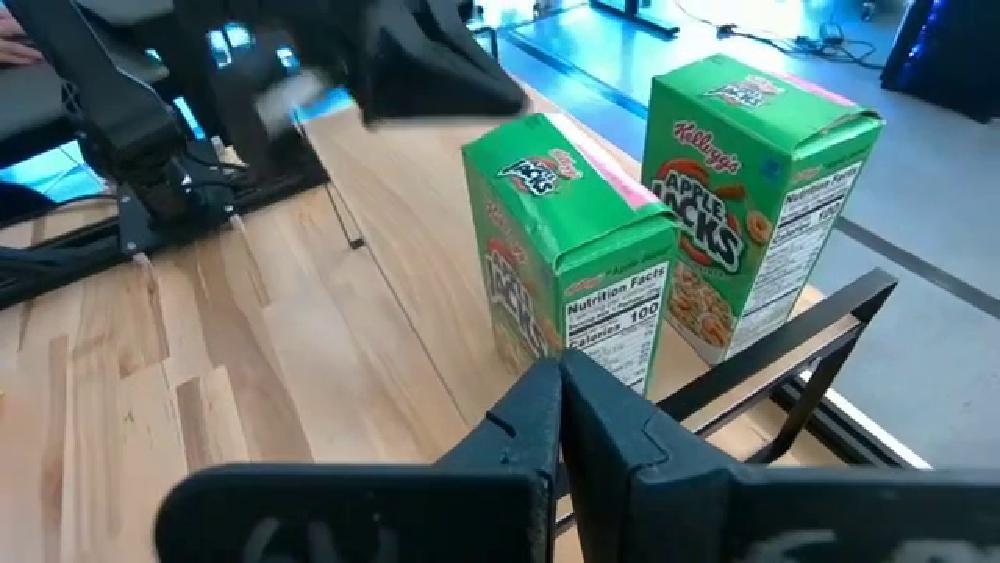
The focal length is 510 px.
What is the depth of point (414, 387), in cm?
43.0
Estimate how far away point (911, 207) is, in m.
1.82
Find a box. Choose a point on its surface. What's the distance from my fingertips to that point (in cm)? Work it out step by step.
Where the fingertips would meet: pixel (558, 368), depth ≈ 10.9 cm
Box: pixel (758, 141), depth ≈ 16.8 cm
Ahead = object depth - fingertip depth = 16.8 - 10.9 = 5.9 cm
Right of the fingertips ≈ 7.3 cm
Down from the fingertips ≈ -6.6 cm
Straight-line distance = √(ahead² + right² + down²) = √(5.9² + 7.3² + (-6.6)²) = 11.5 cm
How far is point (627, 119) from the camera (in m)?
2.44
